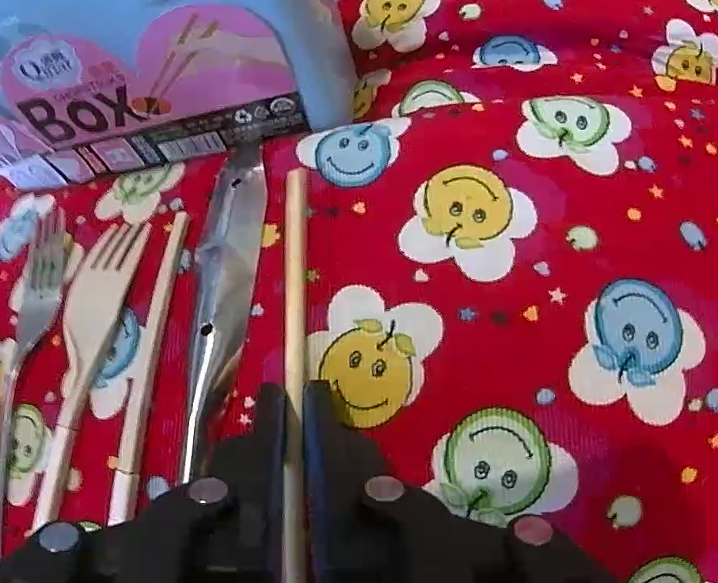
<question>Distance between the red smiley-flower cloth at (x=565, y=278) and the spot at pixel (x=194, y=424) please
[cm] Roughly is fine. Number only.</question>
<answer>11</answer>
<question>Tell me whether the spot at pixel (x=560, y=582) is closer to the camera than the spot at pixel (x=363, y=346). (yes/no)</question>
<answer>Yes.</answer>
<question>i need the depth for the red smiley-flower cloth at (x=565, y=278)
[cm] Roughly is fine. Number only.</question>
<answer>12</answer>
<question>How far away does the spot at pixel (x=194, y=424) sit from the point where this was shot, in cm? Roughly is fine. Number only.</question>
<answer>12</answer>
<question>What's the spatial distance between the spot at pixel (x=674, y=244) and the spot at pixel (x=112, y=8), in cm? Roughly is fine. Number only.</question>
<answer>18</answer>
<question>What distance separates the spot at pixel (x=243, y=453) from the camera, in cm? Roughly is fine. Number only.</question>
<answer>9</answer>
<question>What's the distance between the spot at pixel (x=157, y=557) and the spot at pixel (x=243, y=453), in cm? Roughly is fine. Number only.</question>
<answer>3</answer>
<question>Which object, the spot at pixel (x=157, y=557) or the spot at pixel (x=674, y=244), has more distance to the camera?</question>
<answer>spot at pixel (x=674, y=244)</answer>
